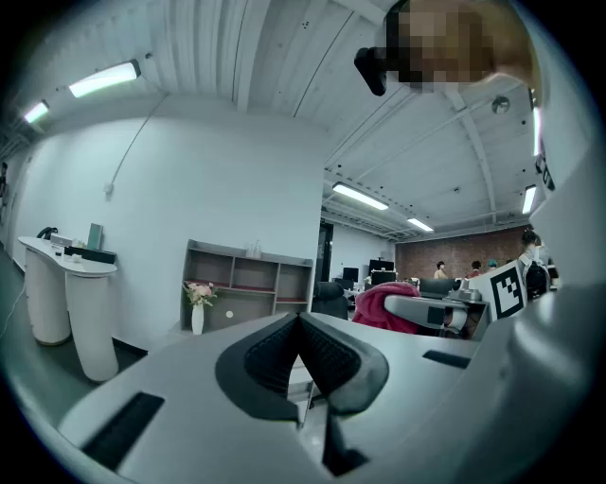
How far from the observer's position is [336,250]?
4400 millimetres

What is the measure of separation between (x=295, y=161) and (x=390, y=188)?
2.30 m

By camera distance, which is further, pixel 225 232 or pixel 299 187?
pixel 299 187

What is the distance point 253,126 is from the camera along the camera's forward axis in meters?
1.16

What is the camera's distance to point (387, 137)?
1.44 metres

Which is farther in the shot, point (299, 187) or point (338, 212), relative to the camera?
point (338, 212)

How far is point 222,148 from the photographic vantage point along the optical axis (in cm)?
103.1

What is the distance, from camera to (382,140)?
4.956 feet

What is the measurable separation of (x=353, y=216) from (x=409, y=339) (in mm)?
4493

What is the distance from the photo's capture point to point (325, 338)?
74 millimetres

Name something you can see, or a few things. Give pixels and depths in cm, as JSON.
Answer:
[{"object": "shelf", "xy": [249, 284], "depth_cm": 101.3}]

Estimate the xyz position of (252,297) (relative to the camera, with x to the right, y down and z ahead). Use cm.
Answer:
(-37.3, 41.9, 99.6)

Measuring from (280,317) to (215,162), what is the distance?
135.9 cm

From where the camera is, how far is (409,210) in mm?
3309

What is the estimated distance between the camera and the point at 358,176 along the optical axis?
238.1 cm

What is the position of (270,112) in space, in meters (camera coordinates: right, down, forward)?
(-0.356, -1.441, 1.257)

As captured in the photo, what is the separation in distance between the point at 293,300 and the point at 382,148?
7.265 feet

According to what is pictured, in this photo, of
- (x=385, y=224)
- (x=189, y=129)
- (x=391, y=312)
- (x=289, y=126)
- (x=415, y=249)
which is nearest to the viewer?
(x=391, y=312)
